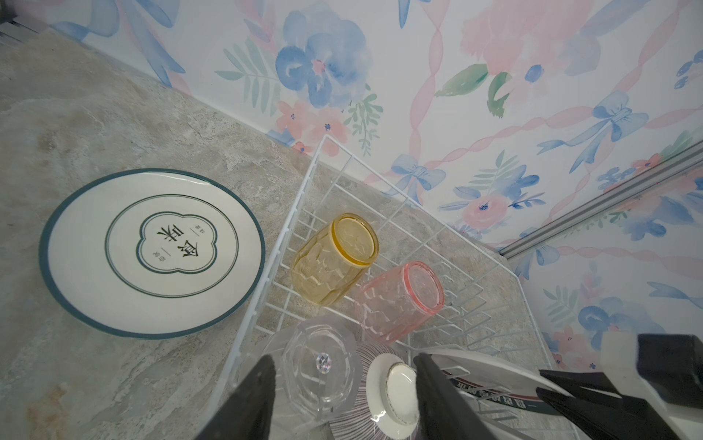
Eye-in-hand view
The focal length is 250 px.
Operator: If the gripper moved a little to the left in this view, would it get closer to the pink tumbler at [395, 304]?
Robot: no
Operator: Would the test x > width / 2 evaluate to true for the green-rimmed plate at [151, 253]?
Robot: no
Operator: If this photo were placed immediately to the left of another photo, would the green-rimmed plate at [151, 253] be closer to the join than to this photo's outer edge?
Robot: no
